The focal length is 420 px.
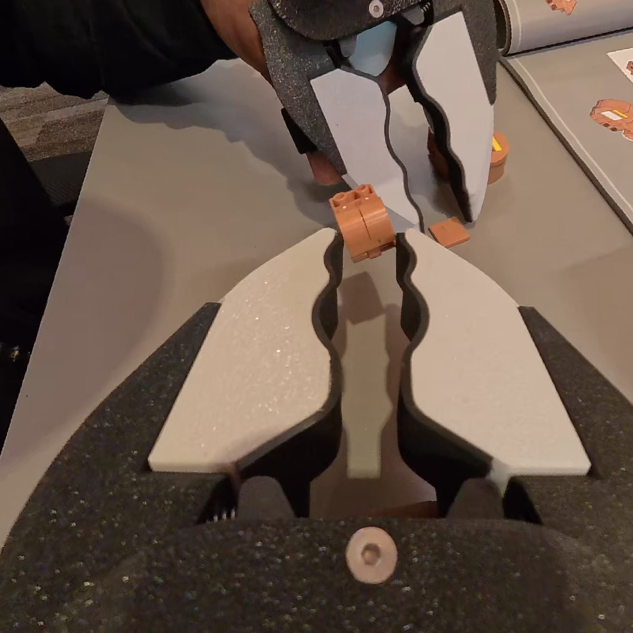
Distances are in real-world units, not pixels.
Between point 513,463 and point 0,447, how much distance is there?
0.23m

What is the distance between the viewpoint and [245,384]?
0.08 metres

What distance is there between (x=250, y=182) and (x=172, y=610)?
24.1cm

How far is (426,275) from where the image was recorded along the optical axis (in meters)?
0.10

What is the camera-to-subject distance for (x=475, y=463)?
6.5cm

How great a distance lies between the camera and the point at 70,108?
6.542 feet

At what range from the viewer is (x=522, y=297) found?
183mm

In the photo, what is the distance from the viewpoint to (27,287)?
24.6 centimetres

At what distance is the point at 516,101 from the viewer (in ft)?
0.81

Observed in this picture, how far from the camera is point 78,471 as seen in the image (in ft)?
0.23

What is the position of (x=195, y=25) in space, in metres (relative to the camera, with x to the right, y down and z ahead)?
(-0.068, -0.170, 0.236)

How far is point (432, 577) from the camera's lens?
0.05 meters

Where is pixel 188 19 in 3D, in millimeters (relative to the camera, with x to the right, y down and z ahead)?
(-72, -172, 234)

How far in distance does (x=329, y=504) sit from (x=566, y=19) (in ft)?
1.05

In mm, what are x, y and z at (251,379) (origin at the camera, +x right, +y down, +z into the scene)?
(-11, 10, 81)
